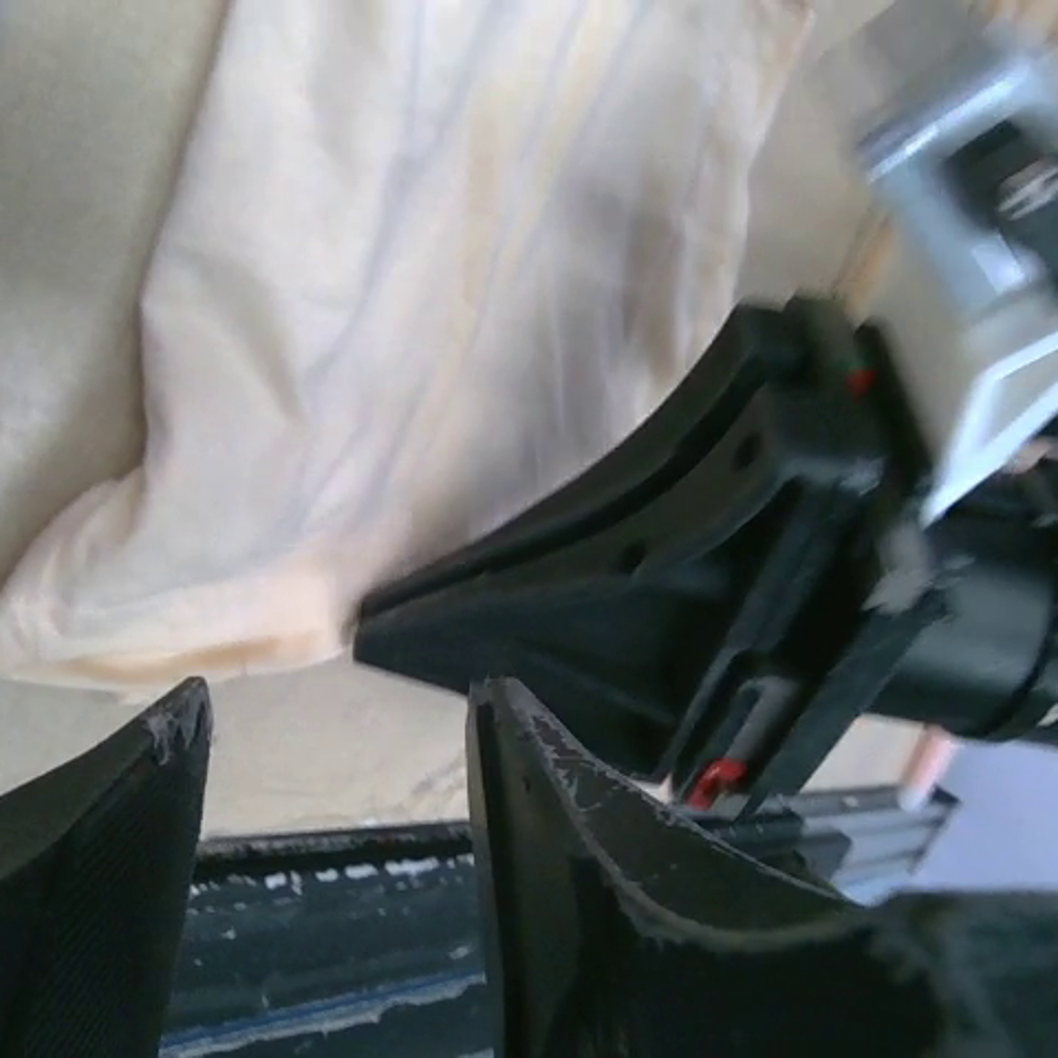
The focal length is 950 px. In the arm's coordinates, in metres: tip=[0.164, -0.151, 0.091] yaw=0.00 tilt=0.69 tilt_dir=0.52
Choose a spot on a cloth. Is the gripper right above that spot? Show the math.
Cloth: at (444, 270)
Going straight down, the gripper lands at: (154, 503)
Error right in the picture ≈ 0.080 m
Error up in the picture ≈ 0.039 m
Picture right, in the arm's axes = (cos(yaw), sin(yaw)) = (cos(0.00), sin(0.00)) = (1.000, 0.000)
Picture up, in the arm's axes = (-sin(yaw), cos(yaw)) = (0.000, 1.000)
Move = error right · picture right + error up · picture up = 0.080 · (1.000, 0.000) + 0.039 · (0.000, 1.000) = (0.080, 0.039) m
Goal = tip + move = (0.164, -0.151) + (0.080, 0.039) = (0.244, -0.112) m
Length of the move = √(0.080² + 0.039²) = 0.089 m
Lined up (within 0.02 m)? 0.089 ≥ 0.02, so no
